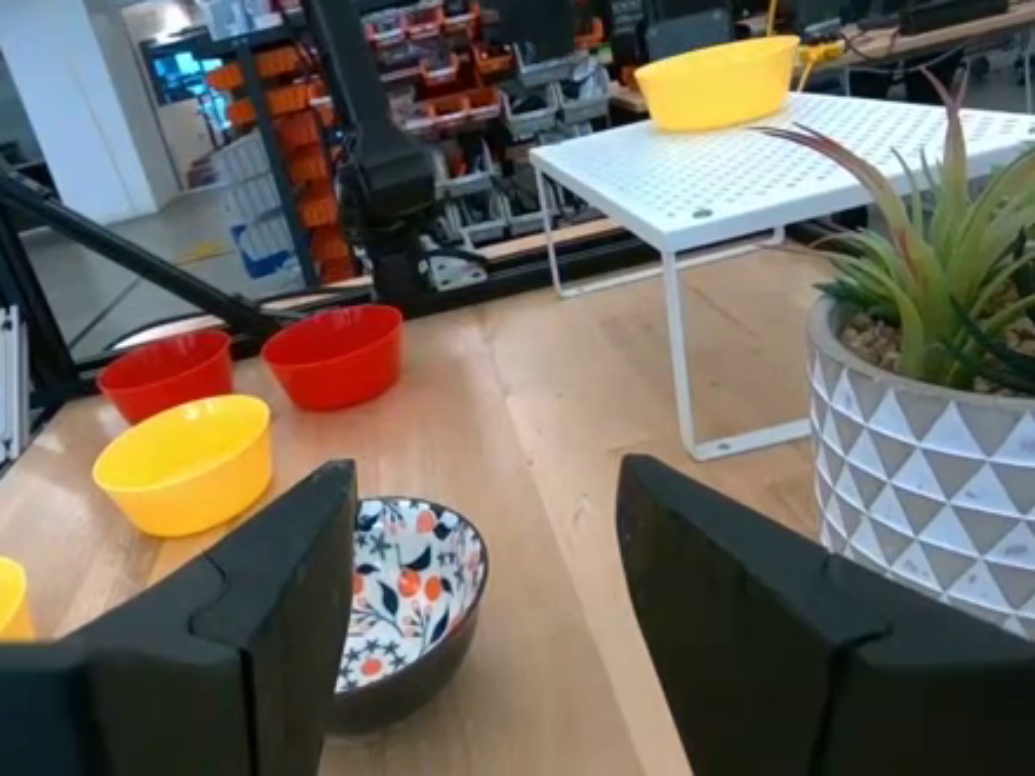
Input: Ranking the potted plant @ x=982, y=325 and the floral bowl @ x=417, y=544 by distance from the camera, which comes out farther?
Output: the floral bowl
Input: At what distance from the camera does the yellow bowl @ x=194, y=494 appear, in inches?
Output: ~18.2 in
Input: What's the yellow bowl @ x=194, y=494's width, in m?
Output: ~0.100 m
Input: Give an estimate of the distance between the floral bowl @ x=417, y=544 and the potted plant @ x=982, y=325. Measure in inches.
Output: ~8.9 in
